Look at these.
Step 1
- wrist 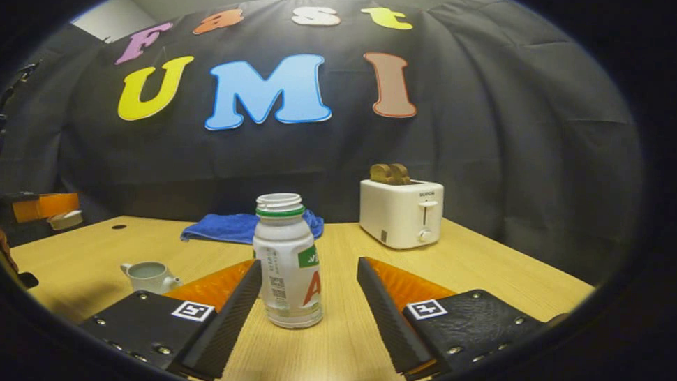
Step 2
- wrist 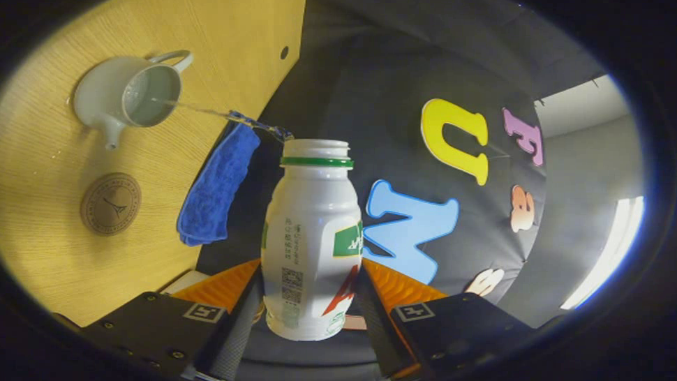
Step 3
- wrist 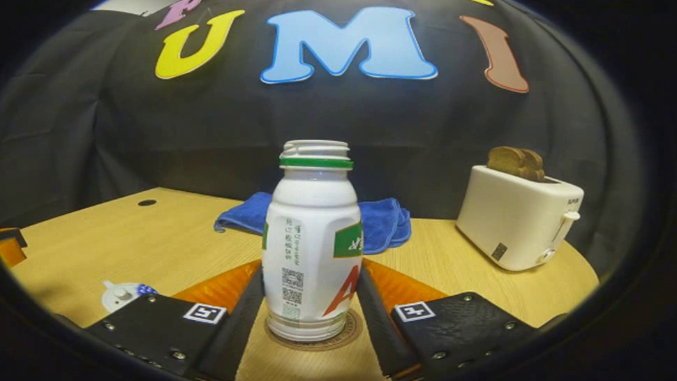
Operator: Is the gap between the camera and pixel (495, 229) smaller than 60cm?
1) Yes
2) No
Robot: 1
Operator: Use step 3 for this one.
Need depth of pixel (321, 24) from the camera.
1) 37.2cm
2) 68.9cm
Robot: 1
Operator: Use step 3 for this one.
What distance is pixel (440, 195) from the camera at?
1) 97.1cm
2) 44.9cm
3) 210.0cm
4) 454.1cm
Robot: 2
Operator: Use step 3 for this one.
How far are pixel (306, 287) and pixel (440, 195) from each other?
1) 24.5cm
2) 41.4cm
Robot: 2
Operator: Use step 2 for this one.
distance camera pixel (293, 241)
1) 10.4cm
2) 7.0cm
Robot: 1
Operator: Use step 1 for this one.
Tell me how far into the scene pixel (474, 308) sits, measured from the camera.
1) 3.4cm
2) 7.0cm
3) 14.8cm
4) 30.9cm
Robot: 2
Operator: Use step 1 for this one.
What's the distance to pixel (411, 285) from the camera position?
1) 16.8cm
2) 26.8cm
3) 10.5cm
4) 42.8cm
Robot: 3
